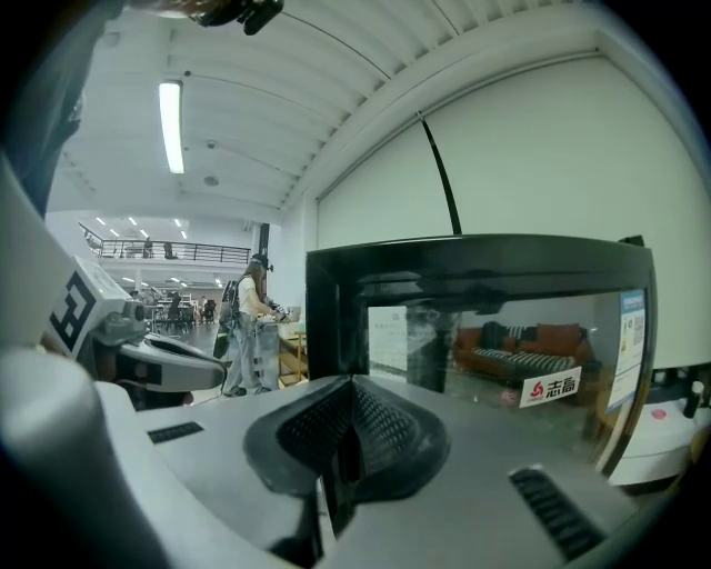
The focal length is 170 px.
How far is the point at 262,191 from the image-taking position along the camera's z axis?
2.278m

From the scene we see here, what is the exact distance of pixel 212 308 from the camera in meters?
4.238

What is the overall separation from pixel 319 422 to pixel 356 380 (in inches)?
1.43

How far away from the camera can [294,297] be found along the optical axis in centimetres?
229.7

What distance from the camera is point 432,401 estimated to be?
72mm

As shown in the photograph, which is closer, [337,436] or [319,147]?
[337,436]

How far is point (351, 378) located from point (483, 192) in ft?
3.917

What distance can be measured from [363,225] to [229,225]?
20.173 feet

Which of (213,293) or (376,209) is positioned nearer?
(376,209)

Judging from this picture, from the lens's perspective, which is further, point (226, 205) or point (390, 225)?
point (226, 205)

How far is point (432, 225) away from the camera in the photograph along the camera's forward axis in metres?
1.020

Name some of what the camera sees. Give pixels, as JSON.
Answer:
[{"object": "glass door", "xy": [500, 357]}]

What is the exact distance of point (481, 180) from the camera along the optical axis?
77.2 centimetres

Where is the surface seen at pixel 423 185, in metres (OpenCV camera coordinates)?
(0.491, -0.752, 1.052)

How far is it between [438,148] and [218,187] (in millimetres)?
2922

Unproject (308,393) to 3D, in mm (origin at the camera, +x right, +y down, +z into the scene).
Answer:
(-26, 57, 81)

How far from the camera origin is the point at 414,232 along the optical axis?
1122 millimetres

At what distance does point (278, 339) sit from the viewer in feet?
5.861
